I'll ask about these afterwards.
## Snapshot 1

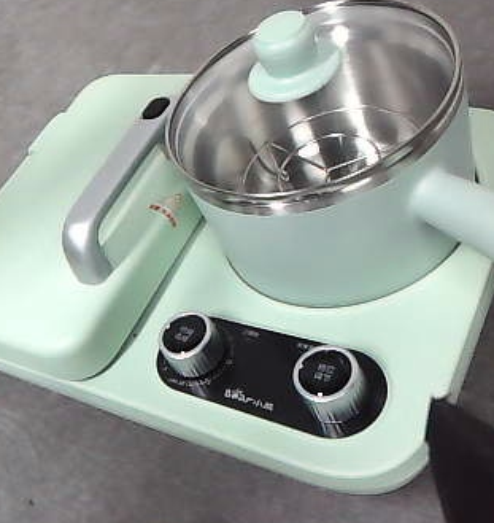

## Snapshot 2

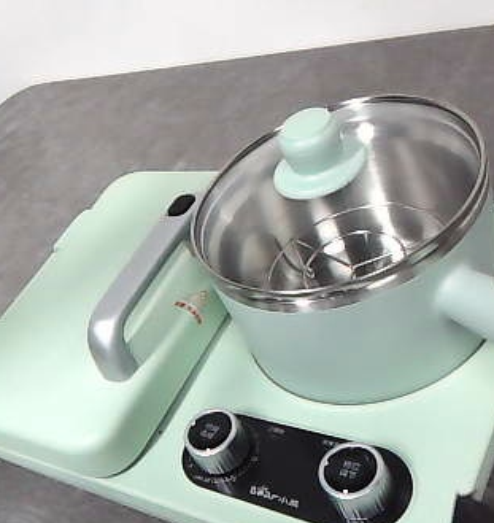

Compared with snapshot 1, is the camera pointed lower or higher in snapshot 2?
higher

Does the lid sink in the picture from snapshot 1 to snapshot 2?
yes

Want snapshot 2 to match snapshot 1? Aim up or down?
down

